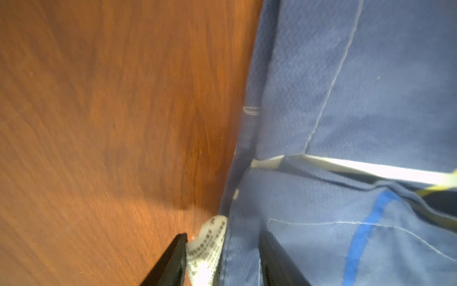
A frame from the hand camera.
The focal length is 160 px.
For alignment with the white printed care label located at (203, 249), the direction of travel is left.
